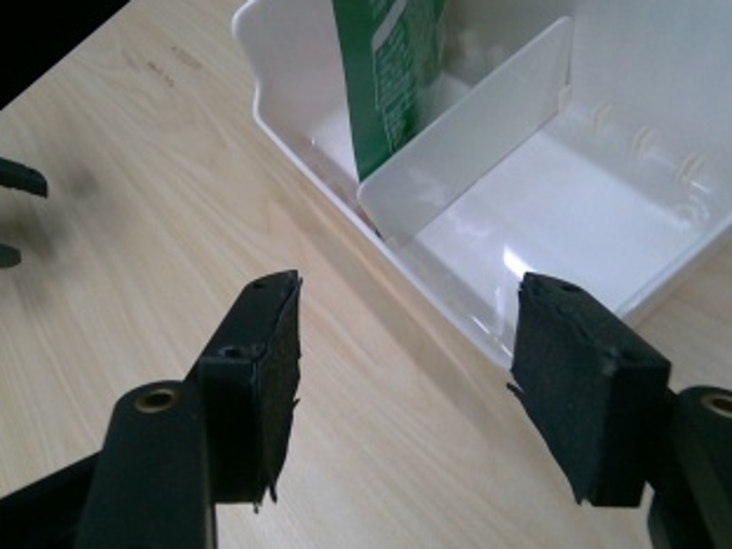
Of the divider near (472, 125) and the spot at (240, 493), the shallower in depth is the spot at (240, 493).
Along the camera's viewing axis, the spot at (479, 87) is 22.6 centimetres out.
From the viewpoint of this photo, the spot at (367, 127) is 20.4 centimetres away.
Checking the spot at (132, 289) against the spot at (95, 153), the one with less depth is the spot at (132, 289).
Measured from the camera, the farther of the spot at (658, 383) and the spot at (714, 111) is the spot at (714, 111).
